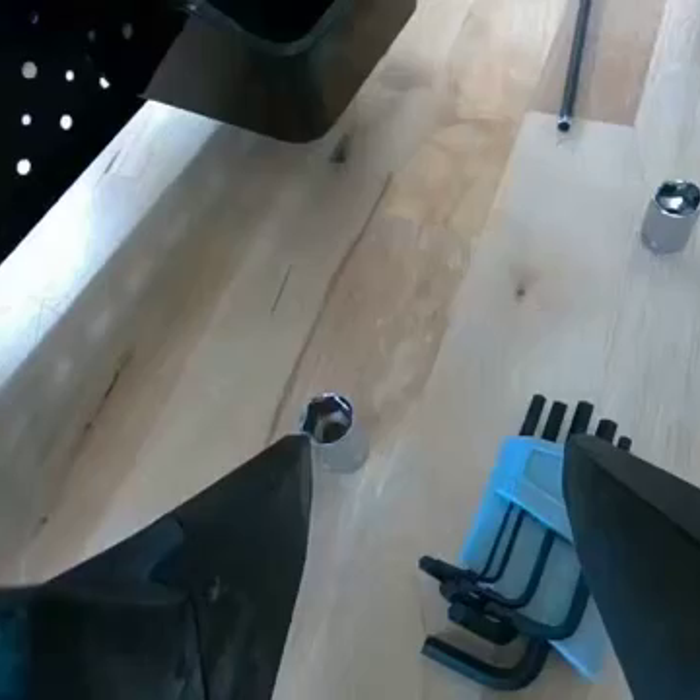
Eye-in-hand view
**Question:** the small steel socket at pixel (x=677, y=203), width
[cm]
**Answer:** 1.6 centimeters.

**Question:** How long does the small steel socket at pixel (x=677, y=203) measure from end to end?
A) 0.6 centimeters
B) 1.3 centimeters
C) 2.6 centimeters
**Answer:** C) 2.6 centimeters

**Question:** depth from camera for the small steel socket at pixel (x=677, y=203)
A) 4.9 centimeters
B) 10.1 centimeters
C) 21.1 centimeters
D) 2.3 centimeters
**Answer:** C) 21.1 centimeters

